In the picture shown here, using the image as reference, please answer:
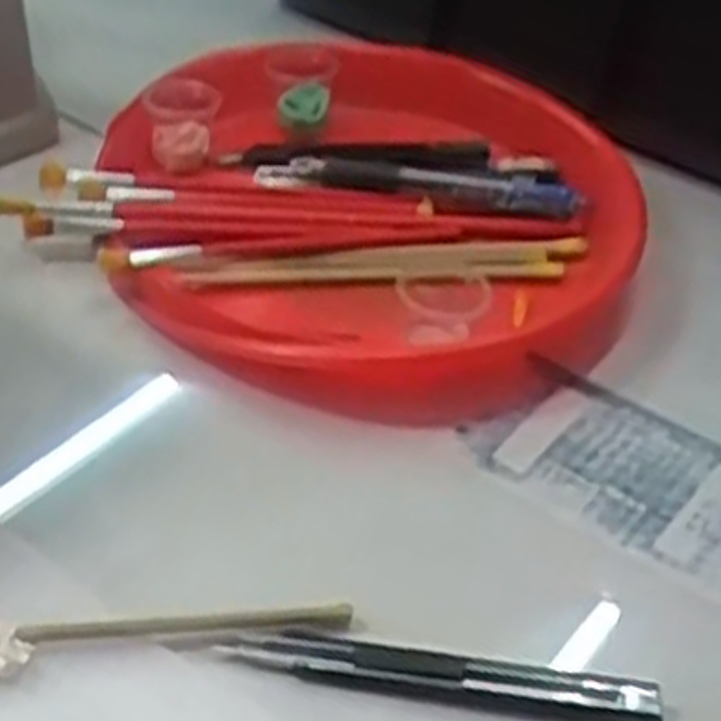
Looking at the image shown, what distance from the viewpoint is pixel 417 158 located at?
2.043 ft

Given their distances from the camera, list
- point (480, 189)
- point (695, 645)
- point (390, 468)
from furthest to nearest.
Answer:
point (480, 189), point (390, 468), point (695, 645)

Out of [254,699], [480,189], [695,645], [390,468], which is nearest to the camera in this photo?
[254,699]

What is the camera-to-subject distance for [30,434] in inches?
19.67

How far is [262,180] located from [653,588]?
263mm

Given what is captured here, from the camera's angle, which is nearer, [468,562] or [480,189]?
[468,562]

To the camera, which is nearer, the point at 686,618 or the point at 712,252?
the point at 686,618

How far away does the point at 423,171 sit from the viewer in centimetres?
61.9

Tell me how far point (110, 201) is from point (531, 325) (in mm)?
195

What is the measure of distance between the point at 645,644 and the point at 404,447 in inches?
4.65

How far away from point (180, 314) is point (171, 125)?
0.139 m

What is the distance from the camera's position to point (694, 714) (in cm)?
42.8

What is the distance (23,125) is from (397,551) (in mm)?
302

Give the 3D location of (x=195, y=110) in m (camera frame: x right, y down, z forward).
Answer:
(-0.081, -0.122, 0.631)

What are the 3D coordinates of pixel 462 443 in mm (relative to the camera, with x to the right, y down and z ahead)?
(39, 33, 508)

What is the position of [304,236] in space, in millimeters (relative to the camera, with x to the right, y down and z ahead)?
(-26, -57, 598)

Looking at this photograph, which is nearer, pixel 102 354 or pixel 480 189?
pixel 102 354

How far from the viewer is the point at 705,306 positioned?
58.9 cm

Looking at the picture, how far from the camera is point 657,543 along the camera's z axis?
0.484 m

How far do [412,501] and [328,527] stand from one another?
0.109ft

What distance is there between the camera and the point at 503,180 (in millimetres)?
630

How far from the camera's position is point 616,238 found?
605 mm

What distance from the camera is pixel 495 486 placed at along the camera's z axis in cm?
49.2
